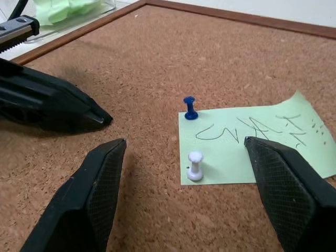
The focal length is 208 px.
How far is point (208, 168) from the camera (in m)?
0.102
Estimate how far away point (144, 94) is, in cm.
14.7
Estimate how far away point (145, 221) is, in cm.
8.8
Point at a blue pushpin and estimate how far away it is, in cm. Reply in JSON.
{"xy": [190, 109], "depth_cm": 12.1}
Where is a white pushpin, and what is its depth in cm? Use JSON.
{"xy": [195, 166], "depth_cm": 9.4}
